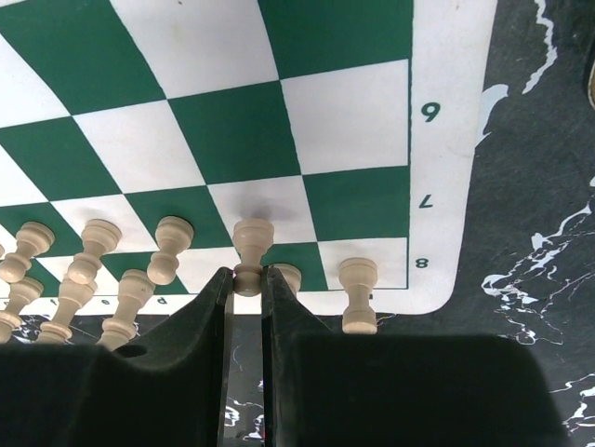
The depth at the spot at pixel column 152, row 104 is 5.0 inches.
Of the spot at pixel column 163, row 305 and the spot at pixel column 153, row 156, the camera is farther from the spot at pixel column 163, row 305.
The photo places the spot at pixel column 270, row 30 at a depth of 4.2 inches.
Out of the spot at pixel column 209, row 220 and the spot at pixel column 536, row 340, closest to the camera is the spot at pixel column 209, row 220.
The camera sees the spot at pixel column 567, row 161 at a depth of 5.3 inches.
Measured in 3D, the distance from the spot at pixel column 209, row 220 to the spot at pixel column 163, row 305 is 3.4 inches.
